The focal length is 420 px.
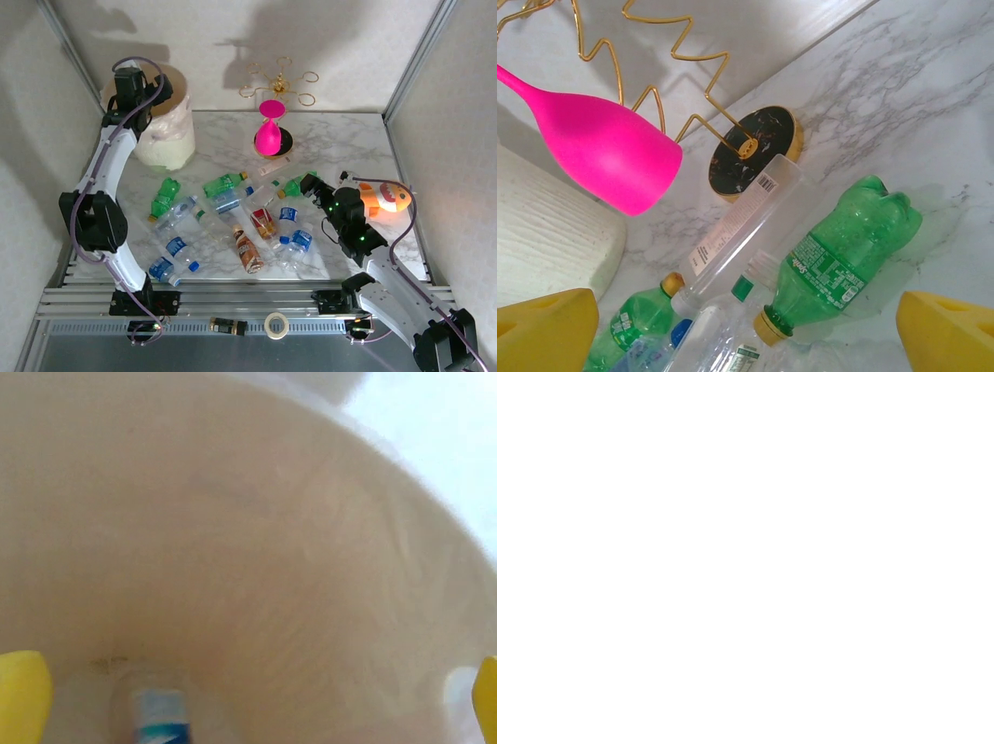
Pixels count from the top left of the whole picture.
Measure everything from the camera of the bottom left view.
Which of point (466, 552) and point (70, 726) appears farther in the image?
point (70, 726)

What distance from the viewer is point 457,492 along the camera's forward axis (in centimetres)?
30.4

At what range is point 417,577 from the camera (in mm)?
189

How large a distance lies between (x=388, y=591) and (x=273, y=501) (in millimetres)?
76

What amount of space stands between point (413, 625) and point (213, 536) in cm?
12.4

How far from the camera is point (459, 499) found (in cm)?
30.9

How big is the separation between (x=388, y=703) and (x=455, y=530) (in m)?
0.099

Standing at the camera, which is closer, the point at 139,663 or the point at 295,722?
the point at 295,722

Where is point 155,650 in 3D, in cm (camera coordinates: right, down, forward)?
(-8.0, 8.0, 36.9)

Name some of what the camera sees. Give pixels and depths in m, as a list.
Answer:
- bin (238,503): 0.237 m

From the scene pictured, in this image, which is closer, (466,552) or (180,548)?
(466,552)

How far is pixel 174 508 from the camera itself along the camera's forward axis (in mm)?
241

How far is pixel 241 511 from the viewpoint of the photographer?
24.0 centimetres

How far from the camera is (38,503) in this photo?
0.204m

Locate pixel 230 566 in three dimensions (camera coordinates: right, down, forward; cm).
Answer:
(-1.1, 0.5, 27.1)

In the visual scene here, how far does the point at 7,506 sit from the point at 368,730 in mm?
214

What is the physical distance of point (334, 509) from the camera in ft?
0.697

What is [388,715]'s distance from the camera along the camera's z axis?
21.7 cm
